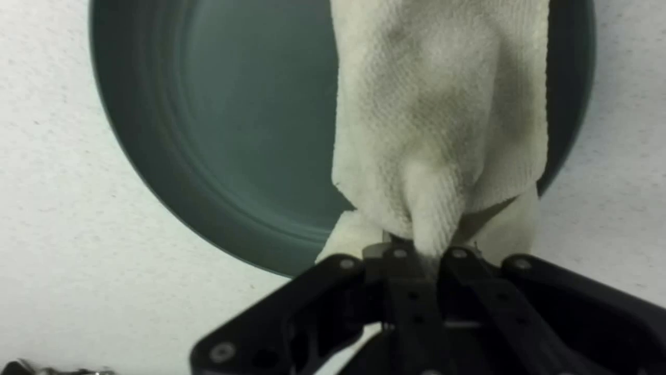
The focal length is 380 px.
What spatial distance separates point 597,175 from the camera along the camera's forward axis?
24.1 cm

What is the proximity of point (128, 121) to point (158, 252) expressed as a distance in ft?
0.420

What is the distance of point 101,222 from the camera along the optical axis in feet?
1.011

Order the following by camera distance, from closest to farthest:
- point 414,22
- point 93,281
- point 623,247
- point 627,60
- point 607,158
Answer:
1. point 414,22
2. point 627,60
3. point 607,158
4. point 623,247
5. point 93,281

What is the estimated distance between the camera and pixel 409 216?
14.6 centimetres

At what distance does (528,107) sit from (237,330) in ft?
0.465

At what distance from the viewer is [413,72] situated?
0.144m

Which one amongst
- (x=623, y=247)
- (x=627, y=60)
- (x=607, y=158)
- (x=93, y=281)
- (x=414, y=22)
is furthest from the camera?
(x=93, y=281)

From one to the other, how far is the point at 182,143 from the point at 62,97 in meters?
0.084

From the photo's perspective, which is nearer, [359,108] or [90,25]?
[359,108]

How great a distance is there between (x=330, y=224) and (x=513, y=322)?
0.189 meters

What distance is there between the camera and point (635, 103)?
21.5 cm

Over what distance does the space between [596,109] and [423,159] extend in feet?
0.468

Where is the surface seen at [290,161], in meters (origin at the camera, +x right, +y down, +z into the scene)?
(-0.030, -0.018, 0.254)

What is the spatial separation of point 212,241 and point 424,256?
18.2 cm

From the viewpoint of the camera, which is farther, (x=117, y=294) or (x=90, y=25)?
(x=117, y=294)

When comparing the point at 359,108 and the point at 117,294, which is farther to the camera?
the point at 117,294

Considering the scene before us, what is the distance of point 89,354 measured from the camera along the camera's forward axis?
42.2 centimetres

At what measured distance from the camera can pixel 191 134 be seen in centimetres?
24.9

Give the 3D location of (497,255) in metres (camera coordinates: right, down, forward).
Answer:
(0.071, 0.029, 0.167)

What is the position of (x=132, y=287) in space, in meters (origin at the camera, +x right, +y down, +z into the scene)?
(-0.186, 0.090, 0.350)

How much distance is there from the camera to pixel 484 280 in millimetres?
105

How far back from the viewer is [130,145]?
0.245 metres
